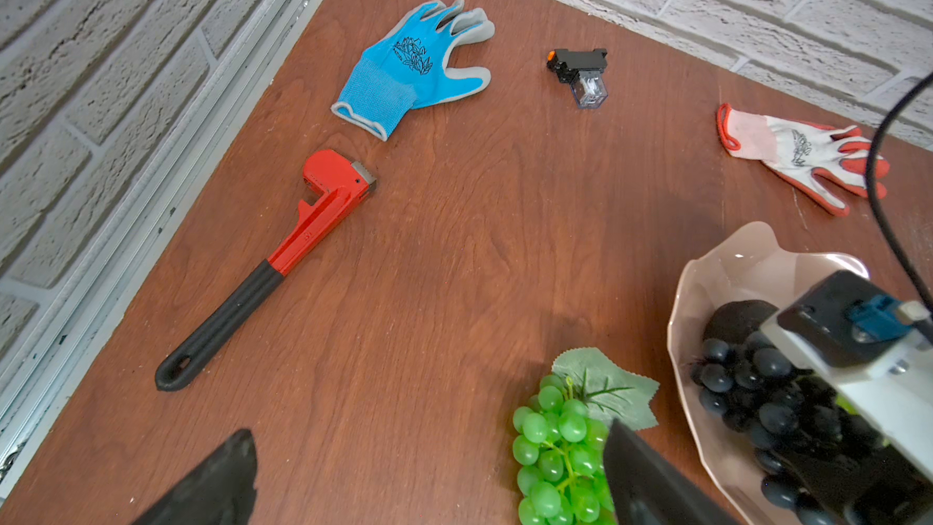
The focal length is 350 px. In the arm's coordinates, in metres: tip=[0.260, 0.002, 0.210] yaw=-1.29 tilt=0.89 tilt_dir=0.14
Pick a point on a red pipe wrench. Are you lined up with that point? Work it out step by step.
Red pipe wrench: at (313, 224)
Spot straight below the gripper: (391, 412)
Gap right in the image ≈ -0.074 m
Gap up in the image ≈ 0.141 m
Image right, in the arm's axes = (cos(yaw), sin(yaw)) = (cos(-1.29), sin(-1.29)) = (0.277, -0.961)
Image up, in the arm's axes = (-sin(yaw), cos(yaw)) = (0.961, 0.277)
Move = gap right × image right + gap up × image up = -0.074 × (0.277, -0.961) + 0.141 × (0.961, 0.277) = (0.115, 0.110) m
Target = tip + move = (0.260, 0.002) + (0.115, 0.110) = (0.375, 0.112) m
Distance to move = √(0.115² + 0.110²) = 0.159 m
Lined up (within 0.02 m)? 0.159 ≥ 0.02, so no
